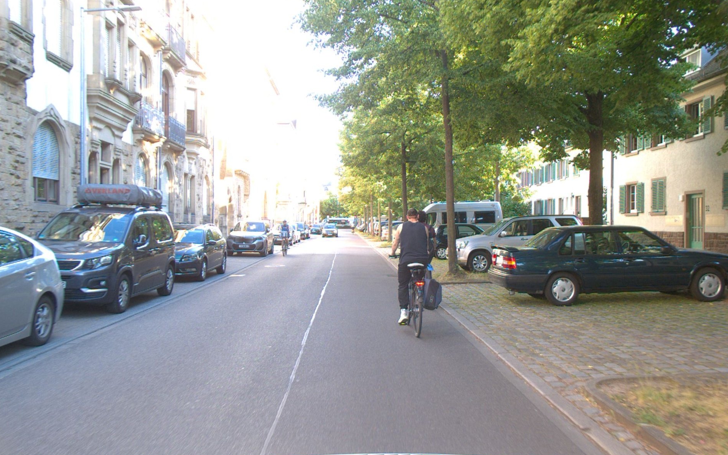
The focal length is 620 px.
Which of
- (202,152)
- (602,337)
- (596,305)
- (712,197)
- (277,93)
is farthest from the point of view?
(277,93)

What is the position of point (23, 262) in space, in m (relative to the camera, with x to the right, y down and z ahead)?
(-4.16, 0.41, 7.63)

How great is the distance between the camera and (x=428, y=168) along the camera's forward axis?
94.9 ft

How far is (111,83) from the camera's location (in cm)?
1871

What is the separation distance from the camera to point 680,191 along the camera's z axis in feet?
85.0

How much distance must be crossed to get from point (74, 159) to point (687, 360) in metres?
16.1

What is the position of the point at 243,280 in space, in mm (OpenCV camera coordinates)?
(-3371, 1419, 17377)

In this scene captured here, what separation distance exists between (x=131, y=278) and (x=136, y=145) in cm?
1270

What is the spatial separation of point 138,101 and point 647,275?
16770 mm

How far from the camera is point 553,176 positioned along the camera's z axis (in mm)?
48990

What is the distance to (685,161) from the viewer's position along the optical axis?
83.8 feet

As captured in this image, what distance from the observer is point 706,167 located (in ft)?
78.8

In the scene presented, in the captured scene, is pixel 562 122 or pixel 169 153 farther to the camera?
pixel 169 153

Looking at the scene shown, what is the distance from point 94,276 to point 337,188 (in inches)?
2181

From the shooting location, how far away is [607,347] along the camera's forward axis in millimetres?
7759

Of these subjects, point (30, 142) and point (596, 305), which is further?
point (30, 142)

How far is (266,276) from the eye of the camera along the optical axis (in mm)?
18926

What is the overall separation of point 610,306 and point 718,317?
1880 mm

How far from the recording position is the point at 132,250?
36.8ft

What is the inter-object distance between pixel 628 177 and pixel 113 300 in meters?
27.0

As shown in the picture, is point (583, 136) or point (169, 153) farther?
point (169, 153)

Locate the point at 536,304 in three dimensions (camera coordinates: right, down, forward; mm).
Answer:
(3277, 1386, 11822)

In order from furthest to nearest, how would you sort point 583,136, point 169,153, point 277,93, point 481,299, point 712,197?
point 277,93 > point 169,153 > point 712,197 > point 583,136 > point 481,299
